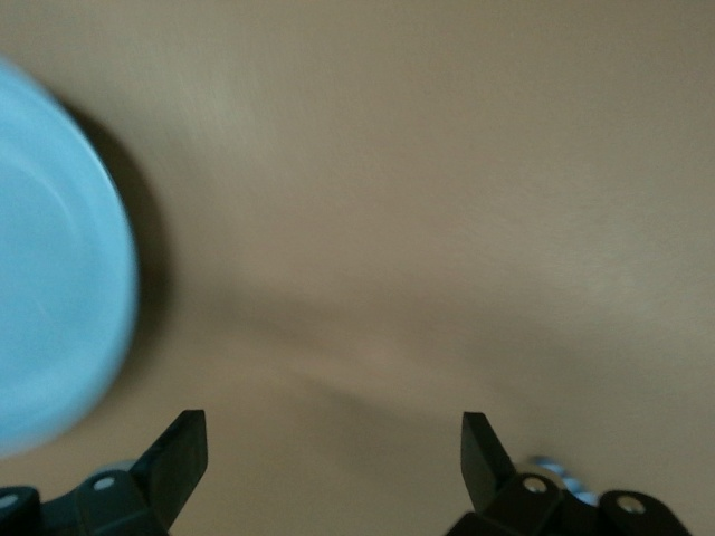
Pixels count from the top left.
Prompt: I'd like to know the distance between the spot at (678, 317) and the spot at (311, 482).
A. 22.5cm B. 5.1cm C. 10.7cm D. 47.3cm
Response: A.

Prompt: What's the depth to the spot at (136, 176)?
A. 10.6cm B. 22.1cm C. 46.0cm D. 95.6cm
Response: B.

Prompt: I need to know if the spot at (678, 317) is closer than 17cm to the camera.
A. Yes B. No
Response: B.

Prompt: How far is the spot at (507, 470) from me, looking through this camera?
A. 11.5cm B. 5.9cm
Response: A.

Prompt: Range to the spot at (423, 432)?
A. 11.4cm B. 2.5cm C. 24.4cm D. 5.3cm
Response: C.

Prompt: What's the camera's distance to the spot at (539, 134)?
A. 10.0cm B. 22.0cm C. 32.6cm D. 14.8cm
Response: B.

